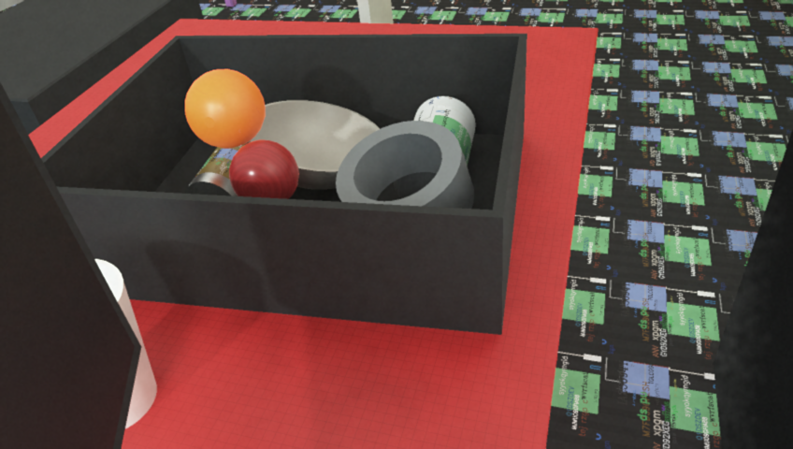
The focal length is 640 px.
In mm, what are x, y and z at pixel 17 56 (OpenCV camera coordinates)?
(-826, -366, 1402)

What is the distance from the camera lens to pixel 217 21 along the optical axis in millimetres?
1099

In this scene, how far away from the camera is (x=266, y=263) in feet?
1.687

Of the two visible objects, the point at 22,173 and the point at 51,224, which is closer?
the point at 22,173

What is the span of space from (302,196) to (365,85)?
0.152m

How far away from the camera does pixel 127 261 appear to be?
0.549 metres

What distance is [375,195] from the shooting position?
1.891 ft

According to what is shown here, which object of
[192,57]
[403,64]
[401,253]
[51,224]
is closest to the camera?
[51,224]

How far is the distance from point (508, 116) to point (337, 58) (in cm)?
25.6

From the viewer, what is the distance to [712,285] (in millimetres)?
1466

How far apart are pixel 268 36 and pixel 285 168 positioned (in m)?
0.232

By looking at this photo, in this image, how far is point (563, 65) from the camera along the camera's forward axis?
85.4cm

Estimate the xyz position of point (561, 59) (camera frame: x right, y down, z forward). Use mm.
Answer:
(222, -222, 867)

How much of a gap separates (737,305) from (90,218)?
108.8cm

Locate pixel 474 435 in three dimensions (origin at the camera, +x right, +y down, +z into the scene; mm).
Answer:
(54, 146, 445)

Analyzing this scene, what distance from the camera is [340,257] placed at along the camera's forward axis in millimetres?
492

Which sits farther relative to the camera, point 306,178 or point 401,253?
point 306,178

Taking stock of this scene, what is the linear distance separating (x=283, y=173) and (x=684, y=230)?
4.405 feet

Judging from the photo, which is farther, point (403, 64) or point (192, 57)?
point (192, 57)

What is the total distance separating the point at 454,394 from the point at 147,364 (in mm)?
230

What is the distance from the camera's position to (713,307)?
1.417 meters

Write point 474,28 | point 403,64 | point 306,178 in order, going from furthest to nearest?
1. point 474,28
2. point 403,64
3. point 306,178

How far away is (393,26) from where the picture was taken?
1.008 metres
